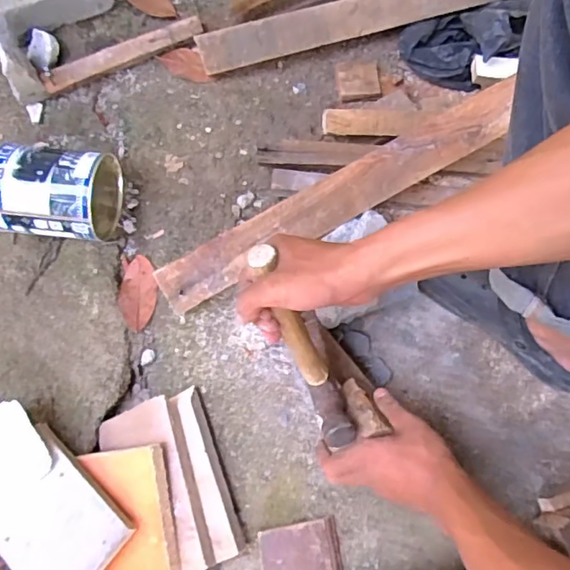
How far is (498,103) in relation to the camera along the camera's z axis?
629mm

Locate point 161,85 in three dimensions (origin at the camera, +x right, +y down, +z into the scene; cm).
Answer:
(-17.9, -29.1, 77.9)

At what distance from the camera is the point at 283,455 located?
25.46 inches

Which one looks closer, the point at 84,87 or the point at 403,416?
the point at 403,416

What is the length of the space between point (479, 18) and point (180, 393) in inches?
24.57

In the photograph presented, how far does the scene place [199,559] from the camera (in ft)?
1.954

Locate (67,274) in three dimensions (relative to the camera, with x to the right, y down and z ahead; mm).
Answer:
(-281, -15, 719)

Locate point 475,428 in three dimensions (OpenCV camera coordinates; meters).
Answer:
(0.228, 0.171, 0.648)

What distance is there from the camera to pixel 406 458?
493 millimetres

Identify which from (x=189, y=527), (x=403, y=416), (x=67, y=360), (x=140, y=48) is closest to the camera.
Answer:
(x=403, y=416)

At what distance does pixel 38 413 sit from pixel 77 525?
0.146 m

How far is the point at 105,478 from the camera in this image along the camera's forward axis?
0.620 meters

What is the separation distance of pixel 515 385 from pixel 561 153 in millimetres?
425

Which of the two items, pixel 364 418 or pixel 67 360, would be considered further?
pixel 67 360

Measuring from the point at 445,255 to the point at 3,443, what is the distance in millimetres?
544

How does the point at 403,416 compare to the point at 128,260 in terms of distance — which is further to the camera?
the point at 128,260

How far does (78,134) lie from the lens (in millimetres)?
769

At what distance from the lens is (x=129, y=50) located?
0.769 metres

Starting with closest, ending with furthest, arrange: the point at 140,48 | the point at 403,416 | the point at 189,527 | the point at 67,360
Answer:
the point at 403,416
the point at 189,527
the point at 67,360
the point at 140,48

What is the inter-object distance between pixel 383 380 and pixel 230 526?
233 millimetres

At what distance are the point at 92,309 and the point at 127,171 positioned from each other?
0.643 feet

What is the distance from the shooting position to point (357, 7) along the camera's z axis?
0.747 m

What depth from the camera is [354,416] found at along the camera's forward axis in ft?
1.787
